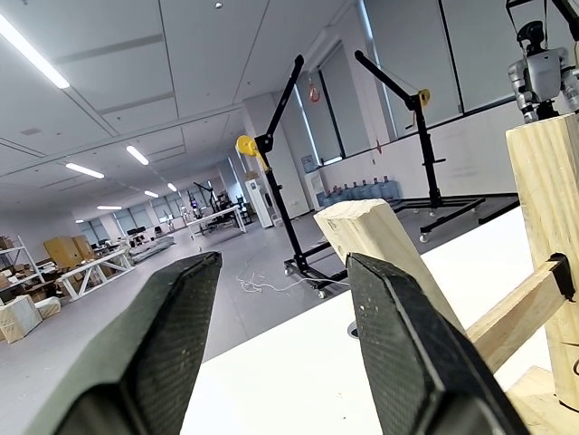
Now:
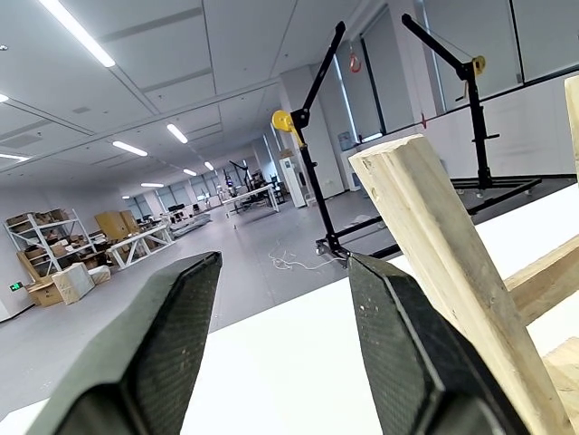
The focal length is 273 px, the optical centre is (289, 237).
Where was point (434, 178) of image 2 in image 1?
[398, 242]
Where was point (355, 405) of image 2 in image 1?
out of view
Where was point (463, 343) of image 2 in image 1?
on the gripper
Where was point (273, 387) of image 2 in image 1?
out of view
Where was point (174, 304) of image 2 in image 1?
on the gripper
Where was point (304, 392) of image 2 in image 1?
out of view
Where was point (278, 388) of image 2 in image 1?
out of view
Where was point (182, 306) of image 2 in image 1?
on the gripper
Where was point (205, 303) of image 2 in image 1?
on the gripper
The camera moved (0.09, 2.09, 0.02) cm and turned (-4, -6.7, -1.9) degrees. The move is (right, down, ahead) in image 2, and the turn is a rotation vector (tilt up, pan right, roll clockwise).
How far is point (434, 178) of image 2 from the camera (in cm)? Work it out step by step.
Same point in image 1: (398, 242)
Lens distortion: small
Without the rotation = (398, 242) rotated by (4, 6.7, 1.9) degrees = (437, 227)
Disparity in y = 227 - 178 = 49 px
Pixels from centre = 227 - 237 = -10 px
Depth = (focal length · move down - pixels from centre · move ahead) / disparity = (273 · 2.09 - (-10) · 0.02) / 49 = (570.57 - (-0.2)) / 49 = 570.77 / 49 = 11.6 cm
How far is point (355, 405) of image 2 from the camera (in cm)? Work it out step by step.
Same point in image 1: out of view, so can't triangulate
Depth by eye ≈ 27.0 cm
